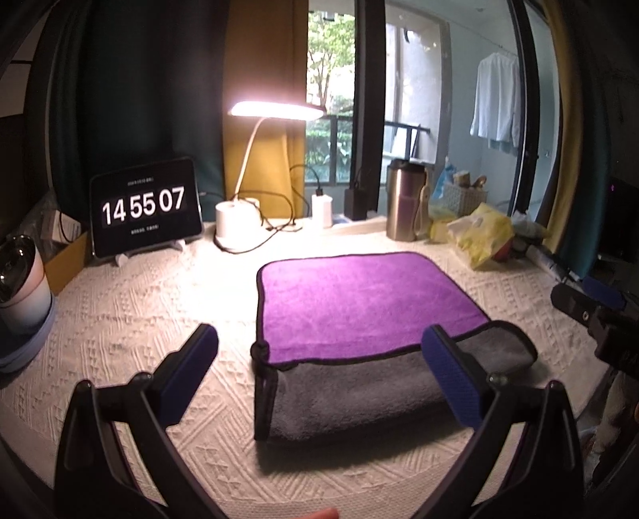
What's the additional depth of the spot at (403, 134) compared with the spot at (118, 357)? Approx. 1.87 metres
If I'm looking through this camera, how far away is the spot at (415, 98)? Approx. 2.02 metres
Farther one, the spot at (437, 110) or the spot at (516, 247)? The spot at (437, 110)
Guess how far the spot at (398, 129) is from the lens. Approx. 2.09 metres
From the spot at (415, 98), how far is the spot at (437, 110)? Approx. 0.37 metres
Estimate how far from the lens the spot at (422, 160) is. Approx. 2.16 metres
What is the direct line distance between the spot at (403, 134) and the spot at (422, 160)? Approx. 0.32 metres
